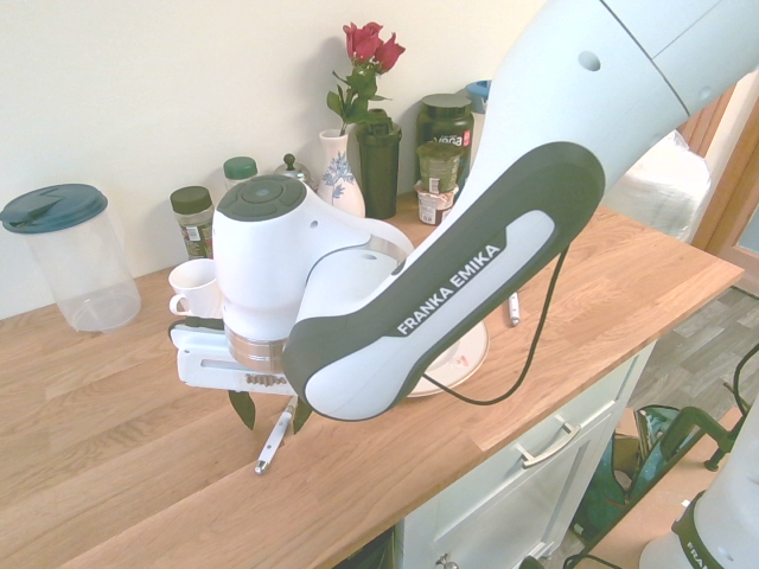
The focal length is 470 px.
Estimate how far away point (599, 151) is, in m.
0.250
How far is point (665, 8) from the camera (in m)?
0.224
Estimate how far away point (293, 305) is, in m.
0.403
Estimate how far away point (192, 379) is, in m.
0.505
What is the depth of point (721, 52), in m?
0.230
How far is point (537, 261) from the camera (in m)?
0.269
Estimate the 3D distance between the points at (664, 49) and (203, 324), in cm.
42.5
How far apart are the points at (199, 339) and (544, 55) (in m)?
0.391
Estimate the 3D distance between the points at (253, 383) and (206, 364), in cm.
5.2
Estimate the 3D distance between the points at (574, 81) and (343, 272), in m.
0.198
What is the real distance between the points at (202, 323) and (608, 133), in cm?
38.9
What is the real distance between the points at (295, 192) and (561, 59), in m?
0.204
